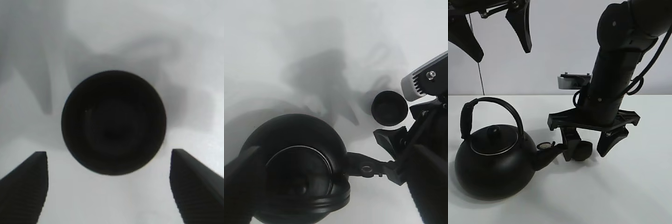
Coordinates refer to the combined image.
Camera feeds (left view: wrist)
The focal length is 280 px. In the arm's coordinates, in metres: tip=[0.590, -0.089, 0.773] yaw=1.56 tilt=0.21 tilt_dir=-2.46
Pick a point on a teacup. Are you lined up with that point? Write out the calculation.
Teacup: pixel (113, 122)
Spot straight below the gripper: (122, 142)
Gap right in the image ≈ -0.005 m
Gap up in the image ≈ 0.012 m
Image right, in the arm's axes = (cos(yaw), sin(yaw)) = (cos(1.56), sin(1.56)) = (0.011, 1.000)
Image up, in the arm's axes = (-sin(yaw), cos(yaw)) = (-1.000, 0.011)
Move = gap right · image right + gap up · image up = -0.005 · (0.011, 1.000) + 0.012 · (-1.000, 0.011) = (-0.012, -0.005) m
New position = tip + move = (0.590, -0.089) + (-0.012, -0.005) = (0.578, -0.094) m
Length of the move = √((-0.012)² + (-0.005)²) = 0.013 m
Lined up (within 0.02 m)? 0.013 < 0.02, so yes
